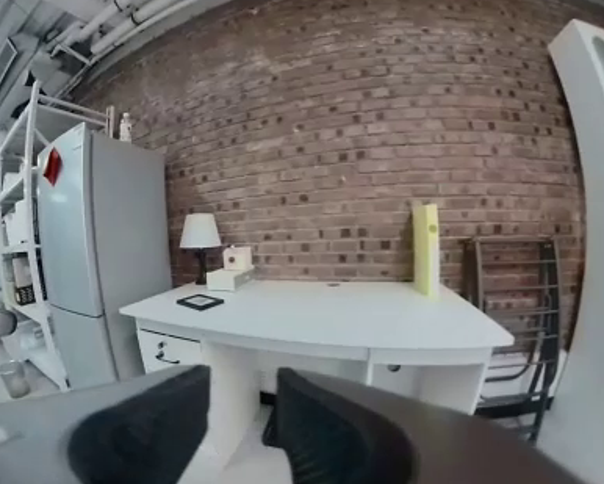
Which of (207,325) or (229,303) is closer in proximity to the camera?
(207,325)

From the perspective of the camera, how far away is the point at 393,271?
3.611 feet

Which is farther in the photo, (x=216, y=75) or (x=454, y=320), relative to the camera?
(x=216, y=75)

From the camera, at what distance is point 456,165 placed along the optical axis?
3.343 ft

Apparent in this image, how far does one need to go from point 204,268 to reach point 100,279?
51.5cm

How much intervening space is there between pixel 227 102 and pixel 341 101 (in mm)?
618

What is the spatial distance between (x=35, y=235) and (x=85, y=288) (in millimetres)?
641

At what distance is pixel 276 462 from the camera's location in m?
0.819

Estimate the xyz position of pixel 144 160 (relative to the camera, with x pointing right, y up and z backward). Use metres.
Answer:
(-0.818, 0.454, -1.048)

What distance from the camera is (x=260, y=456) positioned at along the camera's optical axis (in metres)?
0.842

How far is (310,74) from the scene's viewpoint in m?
1.096

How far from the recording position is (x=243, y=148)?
1185mm

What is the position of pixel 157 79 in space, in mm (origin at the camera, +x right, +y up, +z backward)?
(-935, 1161, -1256)

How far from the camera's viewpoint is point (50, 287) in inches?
30.40

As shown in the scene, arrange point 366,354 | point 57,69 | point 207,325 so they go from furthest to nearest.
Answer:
point 57,69 → point 207,325 → point 366,354

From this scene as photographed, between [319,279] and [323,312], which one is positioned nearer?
[323,312]

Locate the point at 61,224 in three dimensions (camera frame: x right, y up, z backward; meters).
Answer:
(-1.060, 0.093, -0.719)

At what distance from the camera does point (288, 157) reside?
115.0 centimetres

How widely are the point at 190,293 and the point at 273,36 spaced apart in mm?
1451

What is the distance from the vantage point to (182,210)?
1279 millimetres

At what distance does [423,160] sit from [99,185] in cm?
144.5

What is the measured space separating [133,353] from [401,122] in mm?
1697

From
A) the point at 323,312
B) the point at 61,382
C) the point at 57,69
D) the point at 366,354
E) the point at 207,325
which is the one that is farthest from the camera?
the point at 57,69
